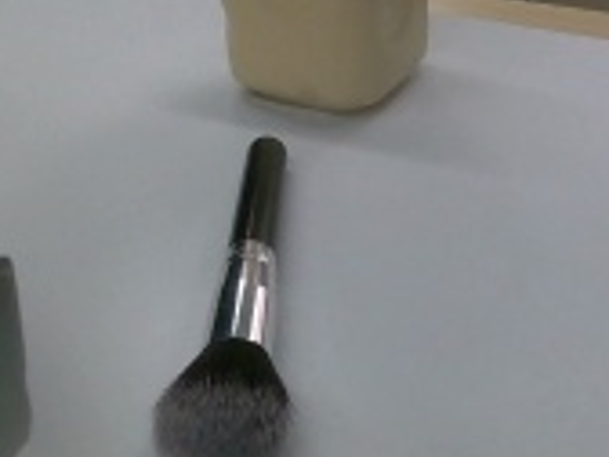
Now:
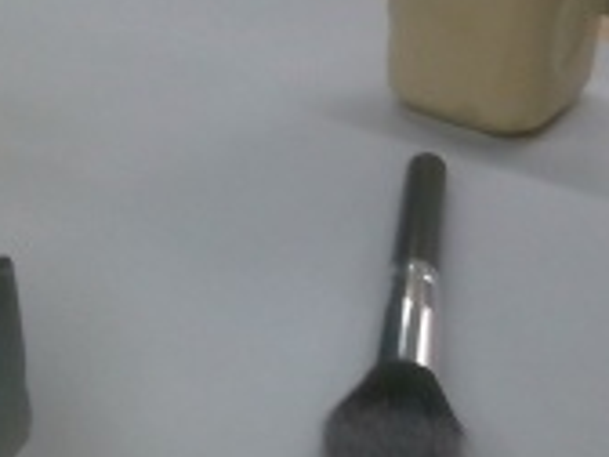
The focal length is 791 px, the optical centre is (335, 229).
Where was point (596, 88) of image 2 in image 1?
[436, 61]
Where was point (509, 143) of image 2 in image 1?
[350, 120]
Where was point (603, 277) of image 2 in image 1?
[436, 238]
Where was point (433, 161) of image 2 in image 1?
[272, 143]
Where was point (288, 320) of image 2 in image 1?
[131, 314]
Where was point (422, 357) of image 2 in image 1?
[254, 333]
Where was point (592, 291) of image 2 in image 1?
[426, 253]
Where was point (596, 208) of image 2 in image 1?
[431, 174]
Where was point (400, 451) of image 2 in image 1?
[226, 423]
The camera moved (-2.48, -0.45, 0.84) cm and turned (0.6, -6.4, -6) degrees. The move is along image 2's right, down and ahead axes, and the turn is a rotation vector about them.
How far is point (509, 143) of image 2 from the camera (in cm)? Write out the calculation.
Same point in image 1: (350, 120)
Lens distortion: small
Without the rotation = (350, 120) rotated by (-0.6, 6.4, 6) degrees = (450, 134)
Parallax in x = 450 - 509 = -59 px
Pixels from centre = 450 - 335 = 115 px
Depth = (focal length * move right - pixels from centre * move ahead) / parallax = (791 * (-2.48) - 115 * 0.84) / (-59) = (-1961.68 - 96.6) / (-59) = -2058.28 / (-59) = 34.9 cm
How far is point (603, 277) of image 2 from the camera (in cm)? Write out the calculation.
Same point in image 1: (436, 238)
Lens distortion: small
Without the rotation = (436, 238) rotated by (-0.6, 6.4, 6) degrees = (525, 262)
Parallax in x = 525 - 603 = -78 px
Pixels from centre = 525 - 335 = 190 px
Depth = (focal length * move right - pixels from centre * move ahead) / parallax = (791 * (-2.48) - 190 * 0.84) / (-78) = (-1961.68 - 159.6) / (-78) = -2121.28 / (-78) = 27.2 cm
